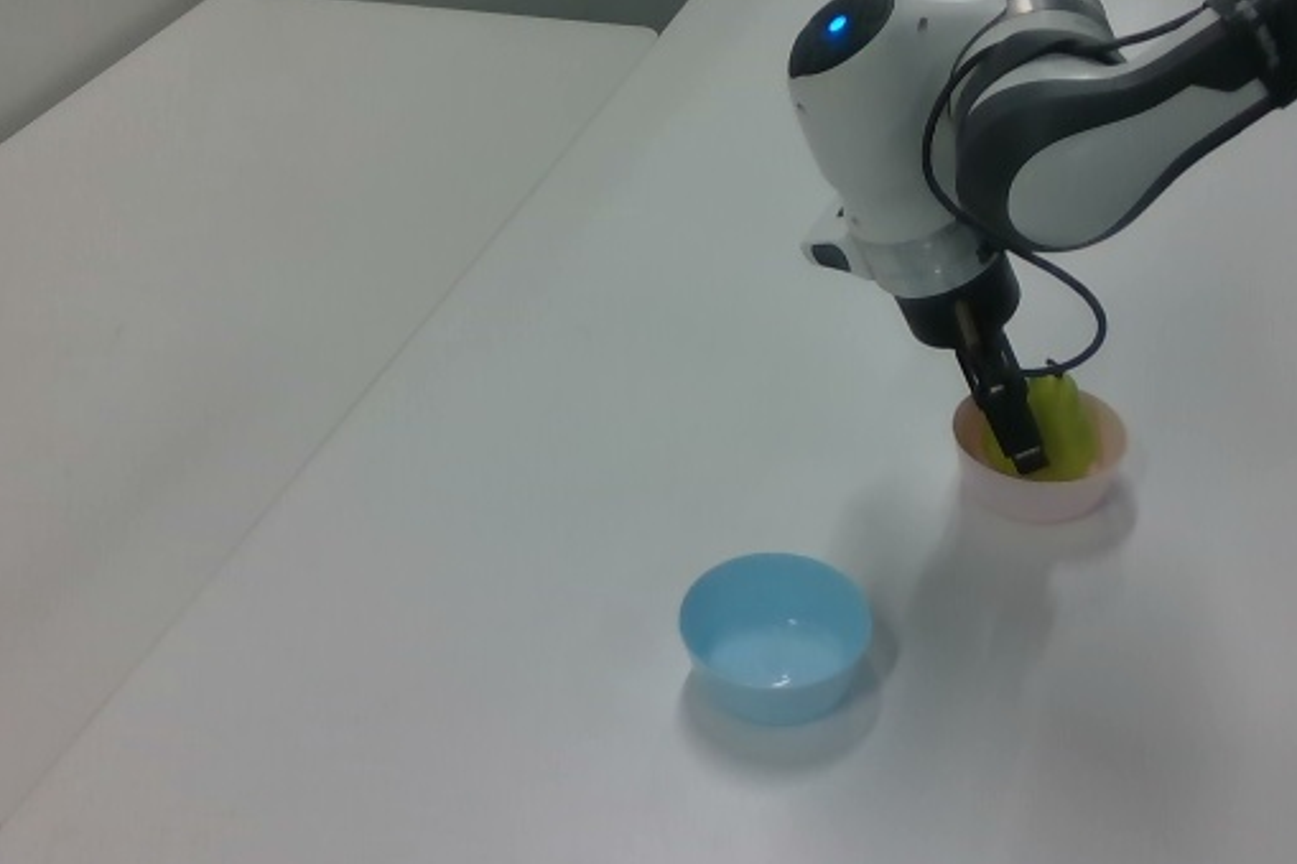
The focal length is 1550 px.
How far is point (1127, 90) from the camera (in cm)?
76.5
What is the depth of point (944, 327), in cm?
96.6
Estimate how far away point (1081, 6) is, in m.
0.85
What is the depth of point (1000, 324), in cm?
96.9
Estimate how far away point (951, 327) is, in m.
0.96
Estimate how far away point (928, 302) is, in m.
0.96
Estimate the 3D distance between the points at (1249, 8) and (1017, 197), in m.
0.14
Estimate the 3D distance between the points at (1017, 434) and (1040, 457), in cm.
4.2
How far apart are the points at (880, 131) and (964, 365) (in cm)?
21.0
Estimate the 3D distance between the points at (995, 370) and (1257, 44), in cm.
28.5
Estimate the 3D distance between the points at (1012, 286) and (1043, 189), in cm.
19.8
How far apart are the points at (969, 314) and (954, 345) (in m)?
0.03
